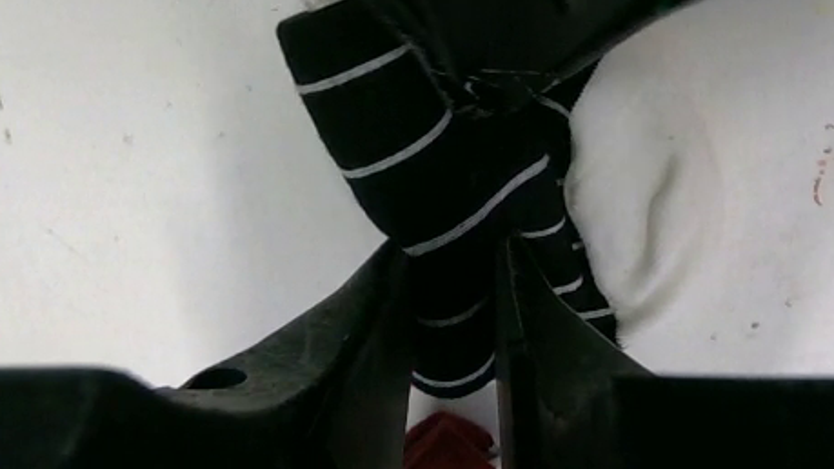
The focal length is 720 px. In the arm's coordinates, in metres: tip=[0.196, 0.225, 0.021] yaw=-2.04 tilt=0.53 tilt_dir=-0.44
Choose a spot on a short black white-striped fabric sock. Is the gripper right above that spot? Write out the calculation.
Short black white-striped fabric sock: pixel (449, 180)
Where the gripper would land: (456, 248)
Offset right in the picture: about 0.001 m
Offset up in the picture: about 0.023 m
Picture right, in the arm's axes = (cos(yaw), sin(yaw)) = (cos(-2.04), sin(-2.04)) = (-0.452, -0.892)
Picture up, in the arm's axes = (-sin(yaw), cos(yaw)) = (0.892, -0.452)
Move = offset right * picture right + offset up * picture up = 0.001 * (-0.452, -0.892) + 0.023 * (0.892, -0.452) = (0.020, -0.011) m
New position = tip + move = (0.196, 0.225) + (0.020, -0.011) = (0.216, 0.214) m
Length of the move = sqrt(0.020^2 + (-0.011)^2) = 0.023 m
Lined up (within 0.02 m)? 0.023 >= 0.02, so no
